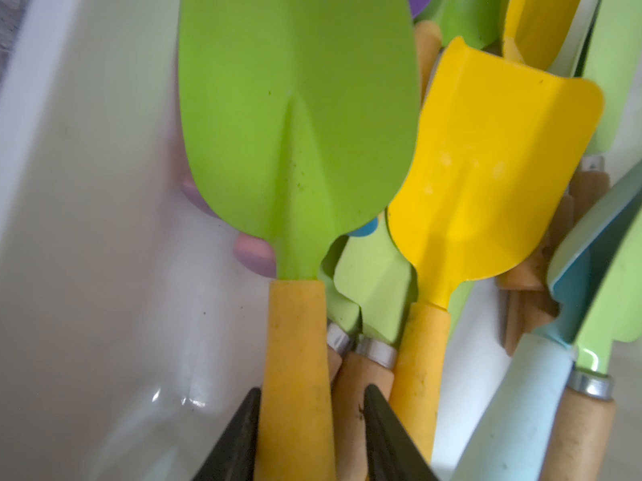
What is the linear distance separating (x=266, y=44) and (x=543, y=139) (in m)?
0.113

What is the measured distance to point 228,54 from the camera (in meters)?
0.082

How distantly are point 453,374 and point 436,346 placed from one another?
0.156ft

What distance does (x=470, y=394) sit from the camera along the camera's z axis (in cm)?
14.4

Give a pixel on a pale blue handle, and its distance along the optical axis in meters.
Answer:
(520,396), 0.105 meters

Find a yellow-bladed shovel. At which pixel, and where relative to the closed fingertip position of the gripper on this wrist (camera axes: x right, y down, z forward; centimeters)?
[491, 166], offset (7.4, -8.2, 2.2)

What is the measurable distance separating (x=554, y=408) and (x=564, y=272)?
0.163ft

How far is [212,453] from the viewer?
0.065 metres

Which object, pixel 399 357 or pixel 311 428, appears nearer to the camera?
pixel 311 428

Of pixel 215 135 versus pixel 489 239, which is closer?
pixel 215 135

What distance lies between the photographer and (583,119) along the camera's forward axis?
0.355 ft

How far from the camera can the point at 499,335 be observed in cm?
14.9

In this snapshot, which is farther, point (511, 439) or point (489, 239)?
point (489, 239)

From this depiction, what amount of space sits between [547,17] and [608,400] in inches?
6.43

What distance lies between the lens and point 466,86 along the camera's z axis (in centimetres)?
10.9

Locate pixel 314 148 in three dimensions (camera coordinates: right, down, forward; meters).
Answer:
(-0.002, -0.027, 0.085)

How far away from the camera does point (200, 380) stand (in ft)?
0.376

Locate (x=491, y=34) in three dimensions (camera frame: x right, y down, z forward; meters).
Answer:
(0.084, -0.096, 0.138)

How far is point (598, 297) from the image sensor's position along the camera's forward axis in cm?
10.1

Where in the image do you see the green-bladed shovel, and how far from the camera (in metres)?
(299,124), 0.084 metres
